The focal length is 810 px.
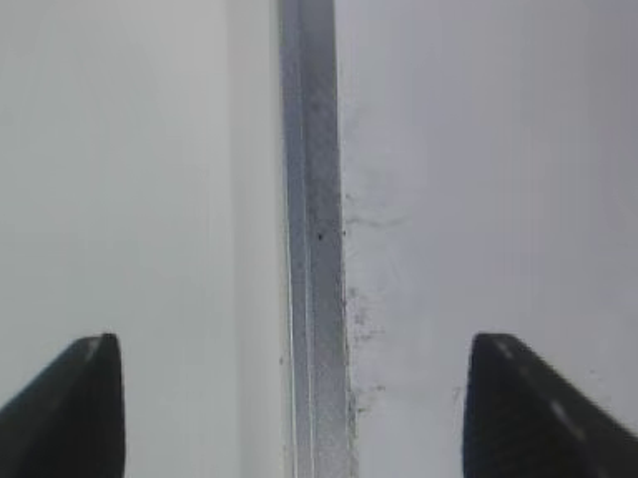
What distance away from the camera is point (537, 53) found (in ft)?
0.79

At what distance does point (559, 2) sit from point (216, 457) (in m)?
0.17

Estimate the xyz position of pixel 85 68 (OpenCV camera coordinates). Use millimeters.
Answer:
(-70, -51, 238)

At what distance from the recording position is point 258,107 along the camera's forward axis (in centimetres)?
24.0

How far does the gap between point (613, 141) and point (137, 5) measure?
0.15m

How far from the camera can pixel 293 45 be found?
23.8cm

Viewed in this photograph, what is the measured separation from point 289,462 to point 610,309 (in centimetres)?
10.4

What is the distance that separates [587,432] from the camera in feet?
0.30

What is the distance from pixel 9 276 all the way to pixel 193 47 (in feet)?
0.29

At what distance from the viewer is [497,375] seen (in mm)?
106

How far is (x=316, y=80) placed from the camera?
239mm

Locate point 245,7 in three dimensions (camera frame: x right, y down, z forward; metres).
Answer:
(-0.022, -0.069, 0.238)

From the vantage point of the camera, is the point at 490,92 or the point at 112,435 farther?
the point at 490,92

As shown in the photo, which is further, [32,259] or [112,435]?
[32,259]

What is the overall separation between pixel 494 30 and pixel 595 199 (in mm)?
58

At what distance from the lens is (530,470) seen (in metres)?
0.10

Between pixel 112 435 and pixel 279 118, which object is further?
pixel 279 118

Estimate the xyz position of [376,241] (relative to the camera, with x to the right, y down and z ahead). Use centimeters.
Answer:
(1.7, 0.1, 24.3)

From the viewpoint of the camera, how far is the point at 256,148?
0.24 metres

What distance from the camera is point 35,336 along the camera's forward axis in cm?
24.3

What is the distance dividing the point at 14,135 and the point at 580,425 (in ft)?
0.64
